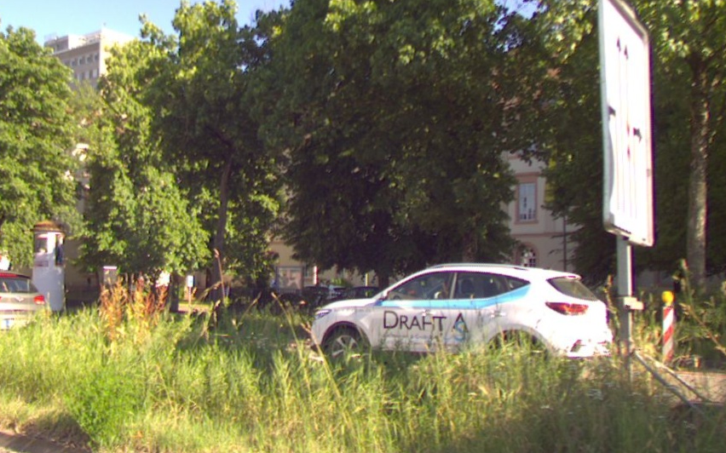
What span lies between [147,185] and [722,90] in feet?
133

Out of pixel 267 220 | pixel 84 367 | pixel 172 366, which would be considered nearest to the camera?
pixel 84 367

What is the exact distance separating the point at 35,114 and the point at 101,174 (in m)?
21.7

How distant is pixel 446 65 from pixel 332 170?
16163 mm

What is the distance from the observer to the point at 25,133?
35.3 metres

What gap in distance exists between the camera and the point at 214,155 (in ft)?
99.9

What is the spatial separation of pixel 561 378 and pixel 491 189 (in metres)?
16.9

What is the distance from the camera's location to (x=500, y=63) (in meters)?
21.9

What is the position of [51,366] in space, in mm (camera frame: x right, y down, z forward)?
(-2739, 1213, 7161)

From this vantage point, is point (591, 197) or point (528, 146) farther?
point (591, 197)

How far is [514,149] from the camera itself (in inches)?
879

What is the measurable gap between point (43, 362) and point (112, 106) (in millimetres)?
53085

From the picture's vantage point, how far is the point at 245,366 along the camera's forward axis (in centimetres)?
647

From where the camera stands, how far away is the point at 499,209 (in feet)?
76.6

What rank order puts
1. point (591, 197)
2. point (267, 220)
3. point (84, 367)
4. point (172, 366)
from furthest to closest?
point (591, 197) → point (267, 220) → point (172, 366) → point (84, 367)

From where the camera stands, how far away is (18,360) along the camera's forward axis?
835 cm

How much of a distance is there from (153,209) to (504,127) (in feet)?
122

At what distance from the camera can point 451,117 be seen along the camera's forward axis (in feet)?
82.3

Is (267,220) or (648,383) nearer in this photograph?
(648,383)

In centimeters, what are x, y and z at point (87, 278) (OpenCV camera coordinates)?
(-1891, 343, 5639)

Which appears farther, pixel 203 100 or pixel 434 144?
pixel 434 144

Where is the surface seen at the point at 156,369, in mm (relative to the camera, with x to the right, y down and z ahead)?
(-1759, 1189, 7097)

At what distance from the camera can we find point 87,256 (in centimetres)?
5669
